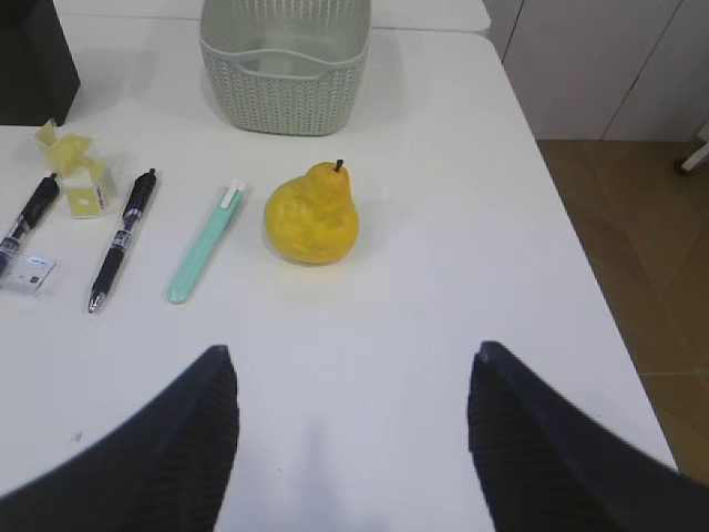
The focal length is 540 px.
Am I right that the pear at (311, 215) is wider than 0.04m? Yes
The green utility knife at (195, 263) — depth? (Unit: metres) Roughly 0.42m
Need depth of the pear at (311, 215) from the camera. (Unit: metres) Roughly 0.40m
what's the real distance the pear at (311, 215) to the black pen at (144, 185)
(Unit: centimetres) Roughly 16cm
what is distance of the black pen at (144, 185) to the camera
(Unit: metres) Roughly 0.46m
